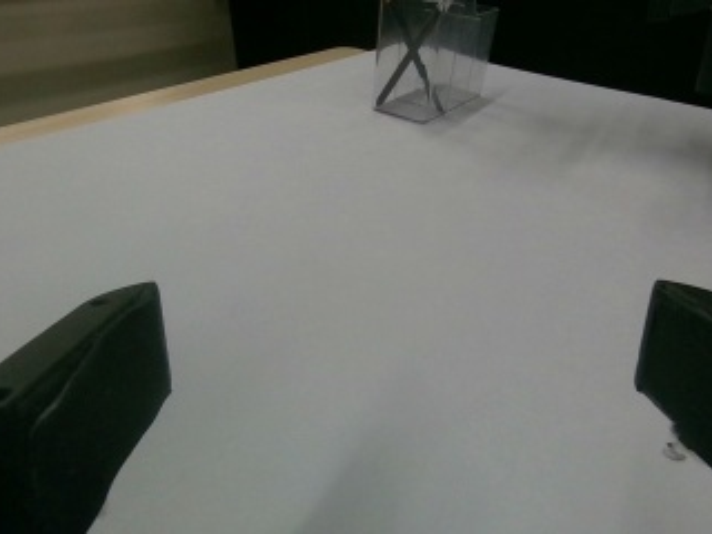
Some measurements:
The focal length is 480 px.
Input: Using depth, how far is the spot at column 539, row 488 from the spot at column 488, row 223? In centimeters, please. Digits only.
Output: 17.7
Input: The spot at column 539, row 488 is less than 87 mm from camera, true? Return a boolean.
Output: False
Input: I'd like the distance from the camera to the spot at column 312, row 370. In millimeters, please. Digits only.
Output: 199
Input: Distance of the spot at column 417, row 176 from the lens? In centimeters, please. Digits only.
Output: 35.1
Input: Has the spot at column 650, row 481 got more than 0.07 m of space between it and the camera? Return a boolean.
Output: True
